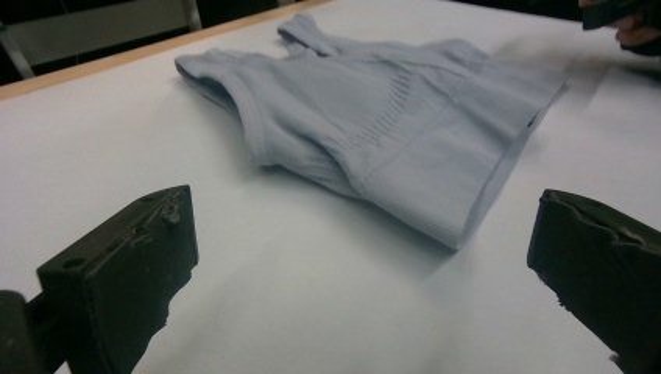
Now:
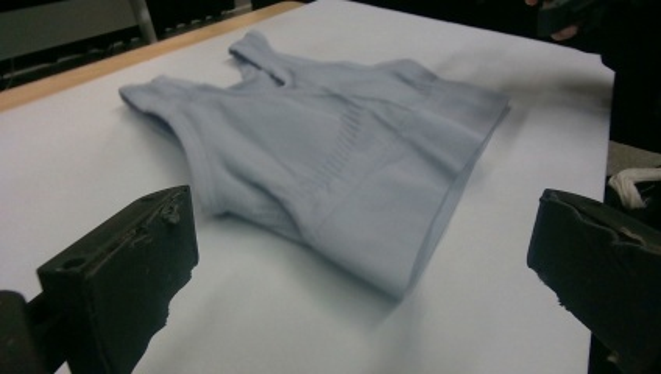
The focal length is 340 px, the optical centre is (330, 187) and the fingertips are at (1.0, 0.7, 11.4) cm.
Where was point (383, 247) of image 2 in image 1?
[434, 199]
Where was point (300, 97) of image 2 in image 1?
[349, 63]
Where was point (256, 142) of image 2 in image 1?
[306, 101]
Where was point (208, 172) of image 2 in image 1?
[259, 123]
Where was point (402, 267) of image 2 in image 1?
[456, 219]
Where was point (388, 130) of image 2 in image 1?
[439, 95]
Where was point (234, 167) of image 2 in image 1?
[284, 120]
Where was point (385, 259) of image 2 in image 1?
[438, 209]
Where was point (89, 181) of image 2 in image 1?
[144, 137]
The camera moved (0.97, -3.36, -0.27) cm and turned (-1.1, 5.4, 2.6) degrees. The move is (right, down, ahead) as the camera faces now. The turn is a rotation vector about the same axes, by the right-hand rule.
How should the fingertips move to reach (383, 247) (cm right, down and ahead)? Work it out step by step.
Match in image 1: (434, 199)
Lens distortion: small
Without the rotation = (434, 199) rotated by (1.1, -5.4, -2.6) degrees = (400, 188)
Parallax in y = 188 - 247 = -59 px
Pixels from centre = 188 - 187 = 1 px
Depth = (focal length × move down - pixels from centre × move ahead) / parallax = (340 × (-3.36) - 1 × (-0.27)) / (-59) = (-1142.4 - (-0.27)) / (-59) = -1142.13 / (-59) = 19.4 cm
Right of the camera = (x - centre x) × depth / focal length = (383 - 330) × 19.4 / 340 = 3.0 cm
Down from the camera = (y - centre y) × depth / focal length = (247 - 187) × 19.4 / 340 = 3.4 cm
Offset = (right, down, depth) - fingertips = (3.0, 3.4, 19.4) - (1.0, 0.7, 11.4) = (2.0, 2.7, 8.0) cm
Between the fingers? no
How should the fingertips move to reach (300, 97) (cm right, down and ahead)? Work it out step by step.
Match in image 1: (349, 63)
Lens distortion: small
Without the rotation = (349, 63) rotated by (1.1, -5.4, -2.6) degrees = (311, 56)
Parallax in y = 56 - 97 = -41 px
Pixels from centre = 56 - 187 = -131 px
Depth = (focal length × move down - pixels from centre × move ahead) / parallax = (340 × (-3.36) - (-131) × (-0.27)) / (-41) = (-1142.4 - 35.37) / (-41) = -1177.77 / (-41) = 28.7 cm
Right of the camera = (x - centre x) × depth / focal length = (300 - 330) × 28.7 / 340 = -2.5 cm
Down from the camera = (y - centre y) × depth / focal length = (97 - 187) × 28.7 / 340 = -7.6 cm
Offset = (right, down, depth) - fingertips = (-2.5, -7.6, 28.7) - (1.0, 0.7, 11.4) = (-3.5, -8.3, 17.3) cm
Between the fingers? no
